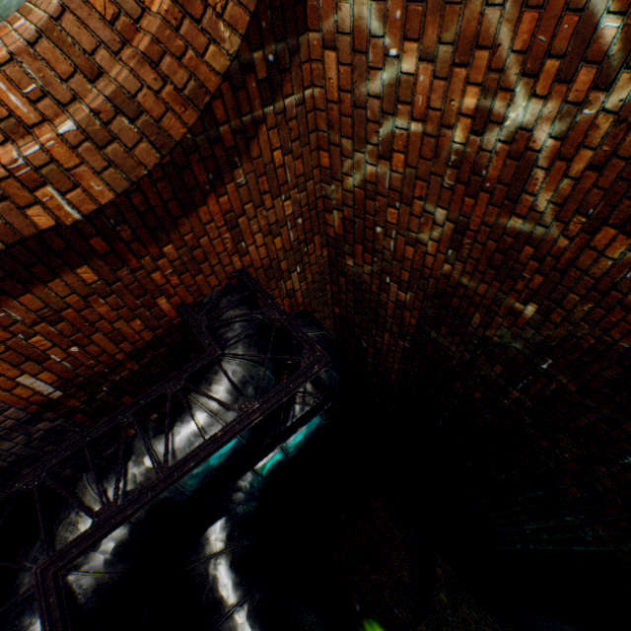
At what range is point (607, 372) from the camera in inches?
81.8

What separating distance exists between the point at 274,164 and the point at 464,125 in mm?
1406

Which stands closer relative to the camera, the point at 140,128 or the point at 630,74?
the point at 630,74

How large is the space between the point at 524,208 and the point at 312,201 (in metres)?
1.79

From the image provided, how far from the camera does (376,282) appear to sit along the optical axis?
11.5 feet

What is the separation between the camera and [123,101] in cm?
166

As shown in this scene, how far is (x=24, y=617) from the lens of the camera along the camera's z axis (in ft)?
5.59

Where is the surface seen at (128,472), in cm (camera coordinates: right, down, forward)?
(-124, 105, 210)

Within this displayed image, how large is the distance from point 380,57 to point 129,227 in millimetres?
1951

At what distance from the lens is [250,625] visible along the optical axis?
7.69ft

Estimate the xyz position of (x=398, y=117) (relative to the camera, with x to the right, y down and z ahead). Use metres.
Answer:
(0.56, -1.32, 2.11)

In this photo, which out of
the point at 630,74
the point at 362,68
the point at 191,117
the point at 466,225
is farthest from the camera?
the point at 466,225

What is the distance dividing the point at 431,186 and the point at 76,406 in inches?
137

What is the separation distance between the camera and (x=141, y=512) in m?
2.08

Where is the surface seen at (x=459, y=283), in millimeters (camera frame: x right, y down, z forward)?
(1229, -273, 2684)

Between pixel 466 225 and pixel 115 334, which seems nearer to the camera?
pixel 466 225

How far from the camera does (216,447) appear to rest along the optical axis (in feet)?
6.72

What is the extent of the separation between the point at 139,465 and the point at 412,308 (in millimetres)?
2770

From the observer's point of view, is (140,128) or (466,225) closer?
(140,128)

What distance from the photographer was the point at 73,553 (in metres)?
1.78

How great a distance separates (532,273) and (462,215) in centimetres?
61

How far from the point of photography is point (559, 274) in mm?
1987

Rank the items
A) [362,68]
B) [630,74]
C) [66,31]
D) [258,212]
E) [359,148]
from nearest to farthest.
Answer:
[630,74] → [66,31] → [362,68] → [359,148] → [258,212]
